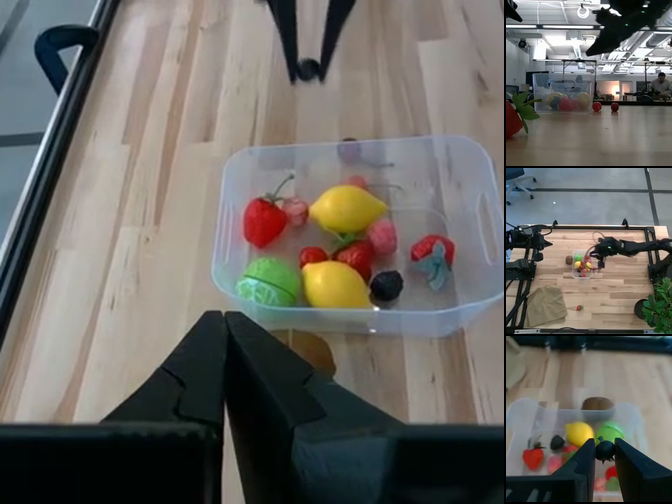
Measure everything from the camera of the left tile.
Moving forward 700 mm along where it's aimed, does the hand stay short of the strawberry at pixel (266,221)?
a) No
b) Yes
a
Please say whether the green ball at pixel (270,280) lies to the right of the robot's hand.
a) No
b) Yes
b
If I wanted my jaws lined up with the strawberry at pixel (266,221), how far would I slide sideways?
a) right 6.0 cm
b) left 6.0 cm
a
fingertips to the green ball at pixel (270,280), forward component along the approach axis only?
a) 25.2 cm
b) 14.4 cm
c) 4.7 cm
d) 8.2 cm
a
